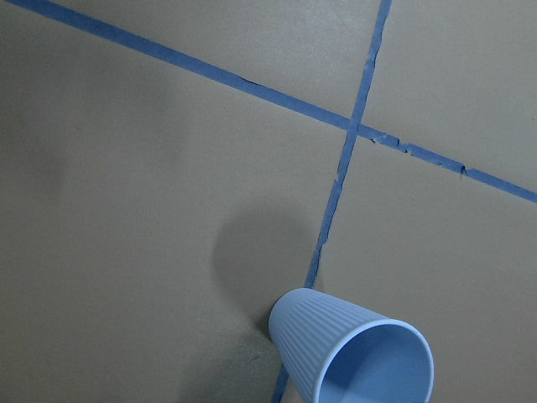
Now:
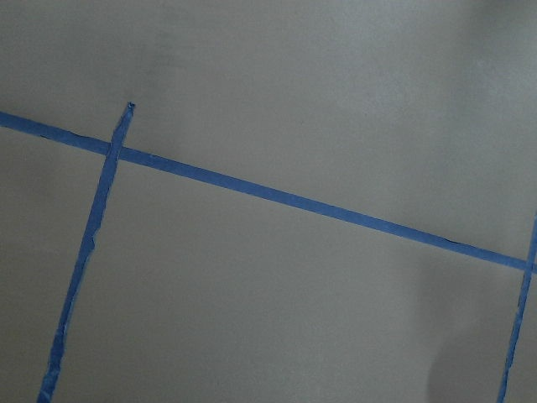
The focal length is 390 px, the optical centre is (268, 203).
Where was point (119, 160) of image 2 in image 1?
out of view
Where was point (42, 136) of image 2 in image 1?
out of view
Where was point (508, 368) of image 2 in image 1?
[320, 244]
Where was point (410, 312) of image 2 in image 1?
[187, 163]
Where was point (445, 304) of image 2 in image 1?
[237, 158]
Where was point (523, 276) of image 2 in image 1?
[345, 137]
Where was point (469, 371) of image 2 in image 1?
[268, 242]
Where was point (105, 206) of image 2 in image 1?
out of view
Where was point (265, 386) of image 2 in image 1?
out of view
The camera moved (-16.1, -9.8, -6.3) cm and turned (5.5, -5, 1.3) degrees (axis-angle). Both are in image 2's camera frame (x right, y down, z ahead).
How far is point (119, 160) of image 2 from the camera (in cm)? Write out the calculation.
Match in image 1: out of view, so can't triangulate
Depth ≈ 28.5 cm
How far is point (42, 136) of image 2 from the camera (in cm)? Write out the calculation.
Match in image 1: out of view, so can't triangulate
Depth ≈ 27.2 cm
